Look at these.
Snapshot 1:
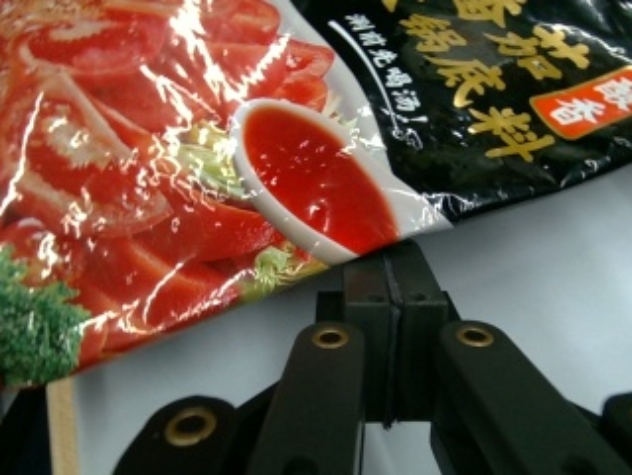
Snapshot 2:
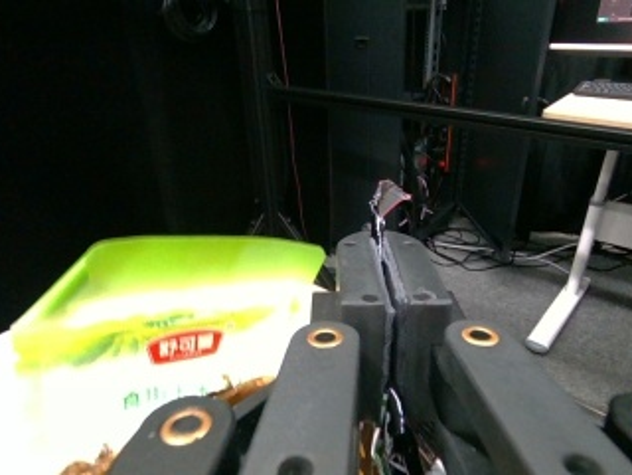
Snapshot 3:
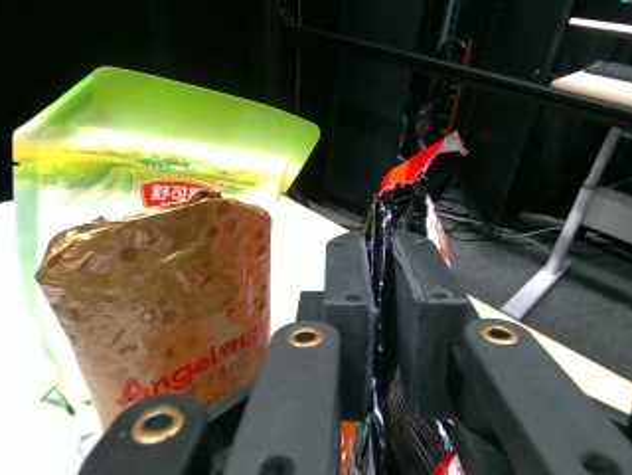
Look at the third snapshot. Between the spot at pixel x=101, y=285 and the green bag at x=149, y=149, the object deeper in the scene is the green bag at x=149, y=149.
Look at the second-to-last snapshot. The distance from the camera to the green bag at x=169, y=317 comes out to 233 millimetres.
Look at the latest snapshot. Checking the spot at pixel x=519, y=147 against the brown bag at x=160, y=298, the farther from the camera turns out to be the spot at pixel x=519, y=147.
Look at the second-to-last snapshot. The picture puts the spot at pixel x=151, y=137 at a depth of 1278 millimetres.
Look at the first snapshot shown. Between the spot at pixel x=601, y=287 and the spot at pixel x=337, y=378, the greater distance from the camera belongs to the spot at pixel x=601, y=287.
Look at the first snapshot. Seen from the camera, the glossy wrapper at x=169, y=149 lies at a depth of 98 millimetres.
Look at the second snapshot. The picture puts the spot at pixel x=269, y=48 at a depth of 1327 millimetres.
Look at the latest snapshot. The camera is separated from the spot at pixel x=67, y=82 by 1120 millimetres.
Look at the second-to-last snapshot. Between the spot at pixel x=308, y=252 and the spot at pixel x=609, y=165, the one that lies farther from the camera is the spot at pixel x=609, y=165.
